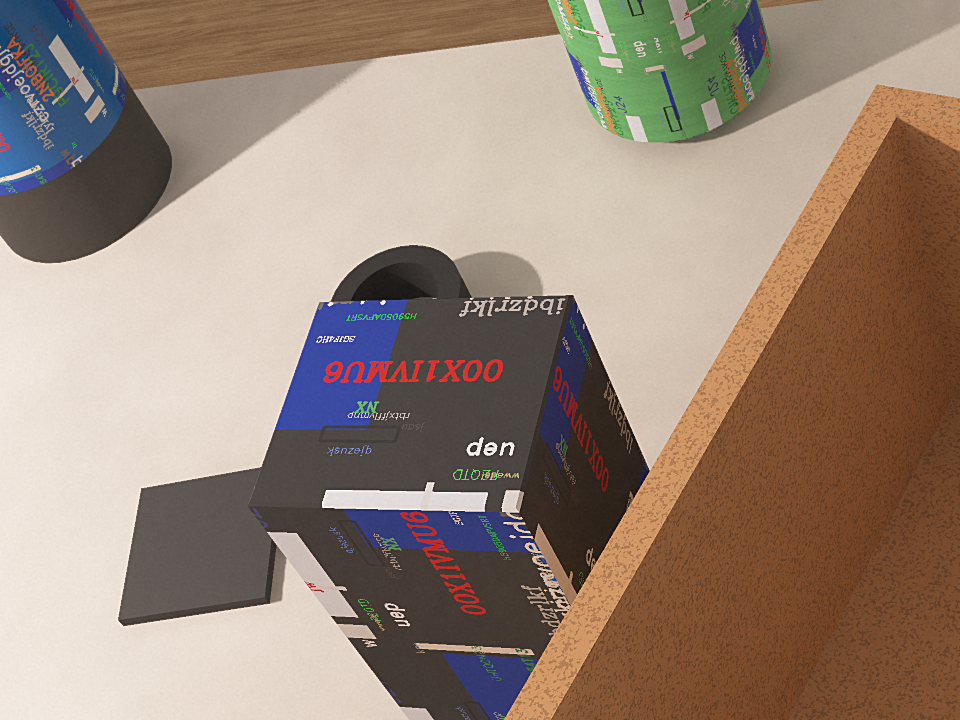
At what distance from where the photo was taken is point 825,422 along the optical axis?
442mm

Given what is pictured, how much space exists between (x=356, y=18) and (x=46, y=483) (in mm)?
1487

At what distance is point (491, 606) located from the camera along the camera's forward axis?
0.435m

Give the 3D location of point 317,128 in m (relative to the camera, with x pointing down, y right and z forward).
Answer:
(-0.091, -0.064, 0.691)

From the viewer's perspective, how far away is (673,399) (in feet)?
1.816

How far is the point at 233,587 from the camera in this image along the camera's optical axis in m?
0.558

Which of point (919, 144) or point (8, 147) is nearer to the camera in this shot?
point (919, 144)

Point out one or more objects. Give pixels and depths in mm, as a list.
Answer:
- tile (197, 550): 572 mm

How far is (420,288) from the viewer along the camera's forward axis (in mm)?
612

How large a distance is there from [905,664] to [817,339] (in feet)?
0.337

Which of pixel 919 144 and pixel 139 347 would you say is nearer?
pixel 919 144

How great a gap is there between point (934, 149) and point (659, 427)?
0.482 ft

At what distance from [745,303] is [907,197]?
12.3 cm

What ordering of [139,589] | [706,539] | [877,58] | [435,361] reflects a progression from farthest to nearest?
1. [877,58]
2. [139,589]
3. [435,361]
4. [706,539]

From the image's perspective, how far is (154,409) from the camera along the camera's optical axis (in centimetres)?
62.4

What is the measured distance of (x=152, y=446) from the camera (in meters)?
0.613

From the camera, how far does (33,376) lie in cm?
65.5

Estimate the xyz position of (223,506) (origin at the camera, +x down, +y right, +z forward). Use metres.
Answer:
(0.048, -0.084, 0.580)
